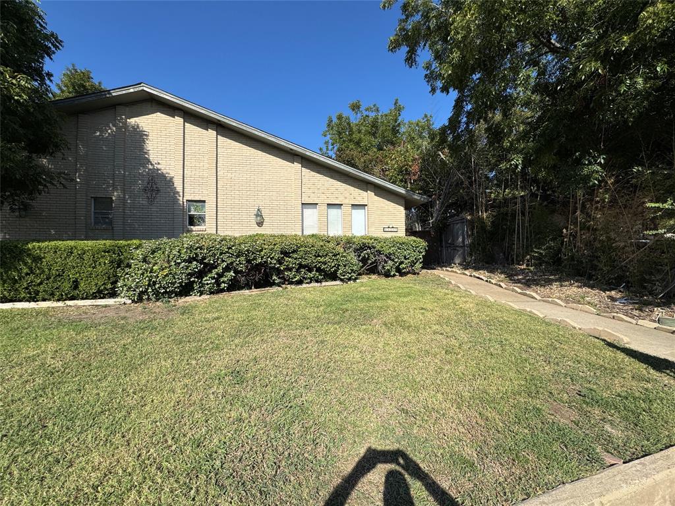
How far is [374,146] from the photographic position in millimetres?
23719

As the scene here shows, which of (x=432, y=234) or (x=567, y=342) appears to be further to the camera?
(x=432, y=234)

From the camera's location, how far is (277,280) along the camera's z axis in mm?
7555

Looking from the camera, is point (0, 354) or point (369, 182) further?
point (369, 182)

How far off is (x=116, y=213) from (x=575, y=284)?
13753 millimetres

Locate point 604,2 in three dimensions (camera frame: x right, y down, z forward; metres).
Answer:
(5.01, -4.70, 5.51)

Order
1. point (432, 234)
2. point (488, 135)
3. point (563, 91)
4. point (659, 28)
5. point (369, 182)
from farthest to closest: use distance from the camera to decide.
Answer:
1. point (432, 234)
2. point (369, 182)
3. point (488, 135)
4. point (563, 91)
5. point (659, 28)

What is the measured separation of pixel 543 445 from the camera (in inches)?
86.8

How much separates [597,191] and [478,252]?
225 inches

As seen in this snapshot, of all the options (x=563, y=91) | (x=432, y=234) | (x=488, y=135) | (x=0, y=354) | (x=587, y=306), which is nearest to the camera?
(x=0, y=354)

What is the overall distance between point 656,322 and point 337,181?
370 inches

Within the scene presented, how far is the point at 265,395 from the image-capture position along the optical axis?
8.97ft

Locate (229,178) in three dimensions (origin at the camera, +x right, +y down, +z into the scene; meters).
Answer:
(-3.86, -2.68, 10.52)

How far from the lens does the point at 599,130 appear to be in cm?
725

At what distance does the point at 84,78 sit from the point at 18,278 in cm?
1678

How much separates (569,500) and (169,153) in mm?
11979

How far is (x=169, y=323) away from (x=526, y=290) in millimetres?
7987

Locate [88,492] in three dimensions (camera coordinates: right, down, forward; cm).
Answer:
(-145, 140, 171)

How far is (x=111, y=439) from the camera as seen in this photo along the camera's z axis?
84.1 inches

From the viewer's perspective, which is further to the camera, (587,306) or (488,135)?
(488,135)

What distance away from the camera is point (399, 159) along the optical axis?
17.5 meters

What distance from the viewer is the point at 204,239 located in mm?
6836

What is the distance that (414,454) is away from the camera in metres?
2.11
